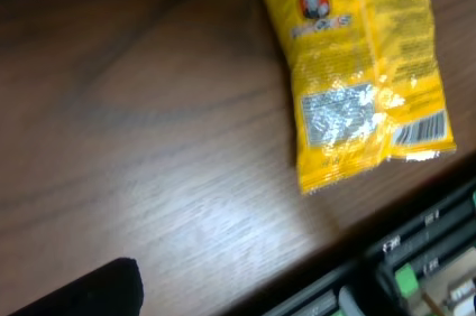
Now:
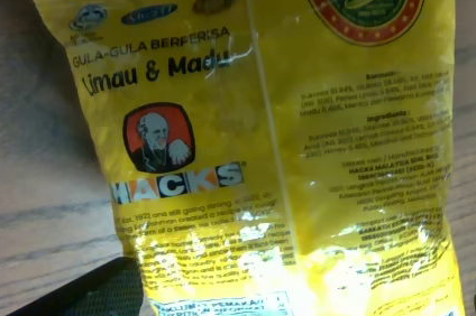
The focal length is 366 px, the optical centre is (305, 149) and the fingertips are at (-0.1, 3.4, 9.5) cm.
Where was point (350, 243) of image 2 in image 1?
[397, 54]
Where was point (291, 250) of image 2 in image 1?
[372, 57]
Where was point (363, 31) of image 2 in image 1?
out of view
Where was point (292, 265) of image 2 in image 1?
[373, 64]
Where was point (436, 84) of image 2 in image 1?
out of view
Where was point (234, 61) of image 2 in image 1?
out of view
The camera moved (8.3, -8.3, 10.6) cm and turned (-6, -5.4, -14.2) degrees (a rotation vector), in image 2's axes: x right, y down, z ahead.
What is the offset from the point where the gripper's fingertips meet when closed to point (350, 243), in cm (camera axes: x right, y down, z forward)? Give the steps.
Match in image 1: (397, 54)
Lens distortion: small
Corrected for the turn = (397, 54) rotated by (6, 5.4, 14.2) degrees = (465, 40)
Disparity in y = 40 − 243 = -203 px
Pixels from centre = 40 − 149 = -109 px
Depth = (focal length × move down − pixels from centre × move ahead) / disparity = (366 × (-8.3) − (-109) × 10.6) / (-203) = (-3037.8 − (-1155.4)) / (-203) = -1882.4 / (-203) = 9.3 cm
Right of the camera = (x − centre x) × depth / focal length = (350 − 305) × 9.3 / 366 = 1.1 cm
Down from the camera = (y − centre y) × depth / focal length = (243 − 149) × 9.3 / 366 = 2.4 cm
Offset = (right, down, depth) − fingertips = (1.1, 2.4, 9.3) − (-0.1, 3.4, 9.5) = (1.2, -1.0, -0.2) cm
Is that point where the fingertips would close? maybe
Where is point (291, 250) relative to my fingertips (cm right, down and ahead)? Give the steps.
Match in image 1: (372, 57)
Lens distortion: small
Corrected for the turn = (372, 57) rotated by (6, 5.4, 14.2) degrees = (438, 37)
Disparity in y = 37 − 250 = -213 px
Pixels from centre = 37 − 149 = -112 px
Depth = (focal length × move down − pixels from centre × move ahead) / disparity = (366 × (-8.3) − (-112) × 10.6) / (-213) = (-3037.8 − (-1187.2)) / (-213) = -1850.6 / (-213) = 8.7 cm
Right of the camera = (x − centre x) × depth / focal length = (291 − 305) × 8.7 / 366 = -0.3 cm
Down from the camera = (y − centre y) × depth / focal length = (250 − 149) × 8.7 / 366 = 2.4 cm
Offset = (right, down, depth) − fingertips = (-0.3, 2.4, 8.7) − (-0.1, 3.4, 9.5) = (-0.2, -1.0, -0.8) cm
Is that point where the fingertips would close? maybe
